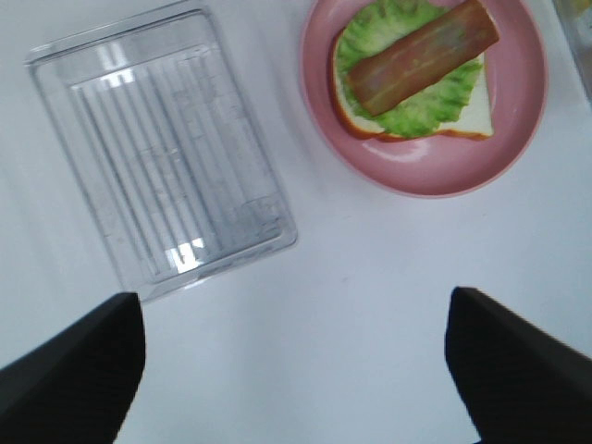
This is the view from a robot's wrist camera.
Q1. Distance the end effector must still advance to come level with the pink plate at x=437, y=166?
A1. Something like 27.6 centimetres.

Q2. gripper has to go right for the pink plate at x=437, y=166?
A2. yes

